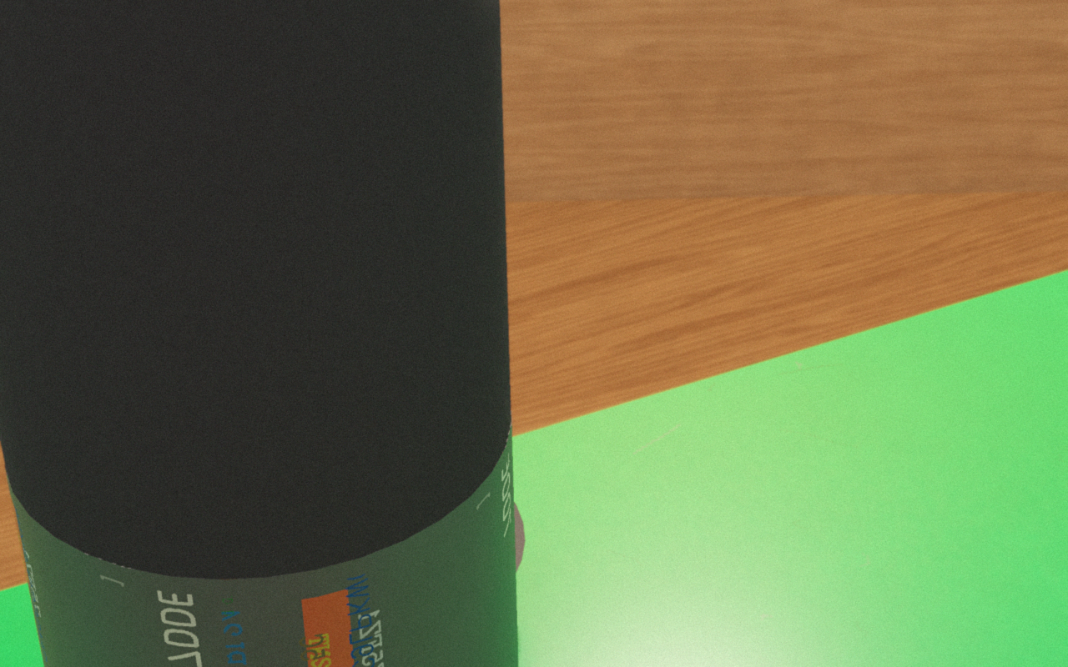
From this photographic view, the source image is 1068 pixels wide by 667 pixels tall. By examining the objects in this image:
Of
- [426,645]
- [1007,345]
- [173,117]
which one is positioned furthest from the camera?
[1007,345]

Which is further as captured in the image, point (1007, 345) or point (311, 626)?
point (1007, 345)

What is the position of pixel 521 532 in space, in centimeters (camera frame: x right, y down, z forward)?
(-0.3, 5.4, 53.5)

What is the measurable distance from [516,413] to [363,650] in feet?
6.16

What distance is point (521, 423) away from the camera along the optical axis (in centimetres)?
218.5

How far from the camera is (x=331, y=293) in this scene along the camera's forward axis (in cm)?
28.8

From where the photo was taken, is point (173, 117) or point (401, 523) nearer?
point (173, 117)

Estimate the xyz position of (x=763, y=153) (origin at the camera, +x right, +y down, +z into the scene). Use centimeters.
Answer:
(30.0, -23.4, 258.4)

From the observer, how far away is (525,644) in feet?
1.74

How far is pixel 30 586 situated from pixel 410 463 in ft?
0.26

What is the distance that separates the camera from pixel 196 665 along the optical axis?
0.32 metres

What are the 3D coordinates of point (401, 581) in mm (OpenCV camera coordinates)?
(-21, 40, 322)

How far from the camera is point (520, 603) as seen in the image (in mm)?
543

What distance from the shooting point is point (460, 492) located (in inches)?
12.79

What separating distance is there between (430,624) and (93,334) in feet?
0.26

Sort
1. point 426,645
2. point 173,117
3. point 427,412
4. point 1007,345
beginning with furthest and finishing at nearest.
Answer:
point 1007,345 > point 426,645 > point 427,412 > point 173,117

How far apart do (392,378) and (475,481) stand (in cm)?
3.4

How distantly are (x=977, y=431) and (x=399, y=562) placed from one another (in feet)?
1.08

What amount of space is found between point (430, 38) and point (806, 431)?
0.35 m

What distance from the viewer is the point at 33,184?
0.917 feet

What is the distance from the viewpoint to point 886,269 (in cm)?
245.4

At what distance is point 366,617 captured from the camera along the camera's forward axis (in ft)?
1.05

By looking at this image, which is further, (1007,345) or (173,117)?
(1007,345)
